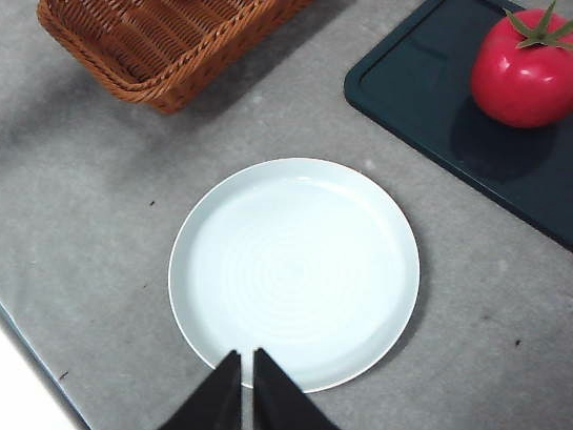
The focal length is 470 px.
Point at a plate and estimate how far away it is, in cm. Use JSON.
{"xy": [215, 316], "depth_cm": 36.2}
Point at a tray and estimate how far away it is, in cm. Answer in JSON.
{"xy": [427, 95], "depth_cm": 40.1}
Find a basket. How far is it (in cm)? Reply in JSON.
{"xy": [162, 43], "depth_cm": 48.0}
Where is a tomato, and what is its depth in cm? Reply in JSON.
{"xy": [528, 72], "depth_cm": 32.1}
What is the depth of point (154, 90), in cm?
38.7
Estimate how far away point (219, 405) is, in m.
0.091
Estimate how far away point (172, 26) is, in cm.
48.6
